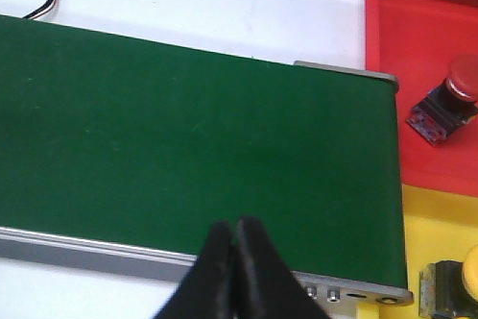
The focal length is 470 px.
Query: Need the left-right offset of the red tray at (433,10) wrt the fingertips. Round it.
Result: 20 cm to the right.
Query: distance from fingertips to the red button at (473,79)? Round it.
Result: 30 cm.
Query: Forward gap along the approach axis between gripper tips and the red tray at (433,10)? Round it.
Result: 40 cm.
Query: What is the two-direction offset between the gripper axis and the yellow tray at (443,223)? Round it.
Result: 16 cm to the right / 13 cm down.
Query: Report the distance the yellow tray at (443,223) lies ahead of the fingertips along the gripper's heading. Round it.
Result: 22 cm.
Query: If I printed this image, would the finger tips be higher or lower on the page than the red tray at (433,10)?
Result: Lower.
